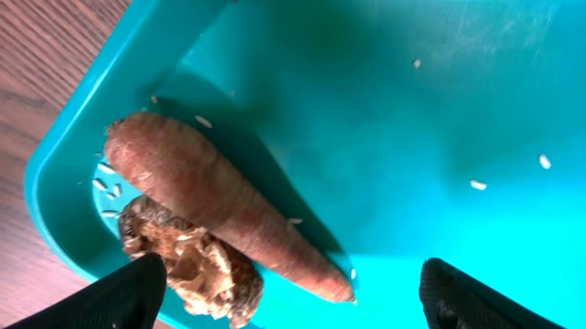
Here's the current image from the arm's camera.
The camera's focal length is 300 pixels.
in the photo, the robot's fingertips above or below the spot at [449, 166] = Below.
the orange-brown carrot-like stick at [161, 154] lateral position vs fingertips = 4 cm left.
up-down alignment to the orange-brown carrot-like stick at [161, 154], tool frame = 4 cm up.
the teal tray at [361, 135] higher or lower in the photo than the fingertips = Higher.
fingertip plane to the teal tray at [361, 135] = 3 cm.
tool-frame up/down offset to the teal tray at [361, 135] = 3 cm up.
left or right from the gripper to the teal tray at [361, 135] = Right.
